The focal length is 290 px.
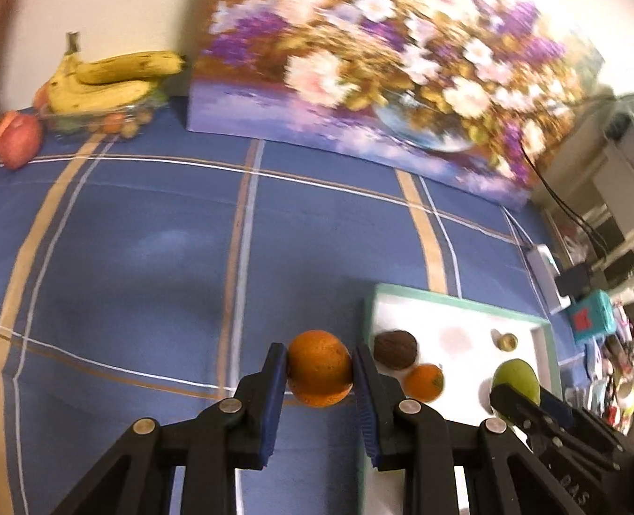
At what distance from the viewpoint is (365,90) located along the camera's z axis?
12.11 inches

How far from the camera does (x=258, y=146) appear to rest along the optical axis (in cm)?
33.5

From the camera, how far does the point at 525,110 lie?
1.030 feet

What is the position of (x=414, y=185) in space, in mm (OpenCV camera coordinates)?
(138, -105, 386)

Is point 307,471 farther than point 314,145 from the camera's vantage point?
No

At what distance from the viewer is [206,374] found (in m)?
0.190

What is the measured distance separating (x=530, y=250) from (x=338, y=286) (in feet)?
1.337

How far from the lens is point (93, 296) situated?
187 millimetres

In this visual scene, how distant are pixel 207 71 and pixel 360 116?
7.78 inches

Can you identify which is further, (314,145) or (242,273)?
(314,145)

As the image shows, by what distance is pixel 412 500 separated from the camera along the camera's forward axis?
0.140 feet

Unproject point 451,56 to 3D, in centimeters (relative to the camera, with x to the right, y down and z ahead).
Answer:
(16.9, -25.6, 26.9)

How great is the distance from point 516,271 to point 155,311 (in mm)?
468

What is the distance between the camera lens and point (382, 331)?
230 millimetres

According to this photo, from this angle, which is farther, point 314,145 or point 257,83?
point 314,145

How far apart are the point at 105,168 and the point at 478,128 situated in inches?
19.36

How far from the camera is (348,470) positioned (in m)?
0.178
